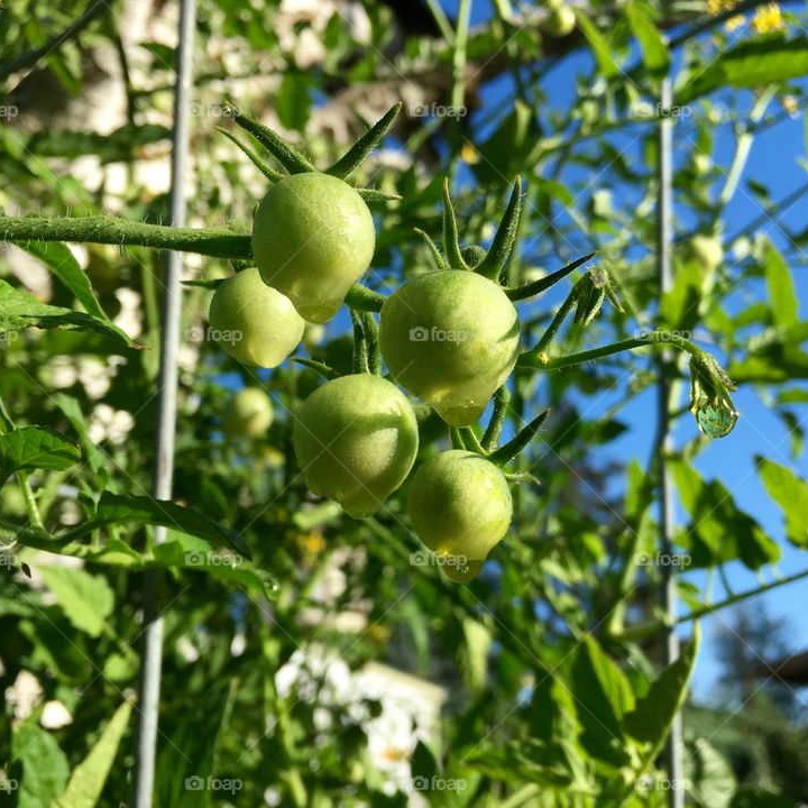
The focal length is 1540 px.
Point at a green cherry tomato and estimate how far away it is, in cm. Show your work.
Pixel: (451, 341)
Edge pixels: (430, 273), (475, 422)
Size in the image = √((475 - 430)² + (422 - 273)²) = 156 px
True size ≈ 2.3 cm
Distance from the camera = focal length × true size / size in the image = 1540 × 2.3 / 156 = 22.7 cm
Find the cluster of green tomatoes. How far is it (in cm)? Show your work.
Pixel: (415, 349)
Edge pixels: (271, 187), (489, 548)
Size in the image = √((489 - 271)² + (548 - 187)²) = 422 px
True size ≈ 6.4 cm
Distance from the camera = focal length × true size / size in the image = 1540 × 6.4 / 422 = 23.4 cm
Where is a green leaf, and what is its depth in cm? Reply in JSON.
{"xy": [769, 64], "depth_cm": 41.7}
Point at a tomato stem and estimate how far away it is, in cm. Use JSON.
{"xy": [86, 232], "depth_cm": 21.9}
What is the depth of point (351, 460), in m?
0.236
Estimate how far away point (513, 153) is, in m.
0.491
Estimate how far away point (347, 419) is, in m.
0.236
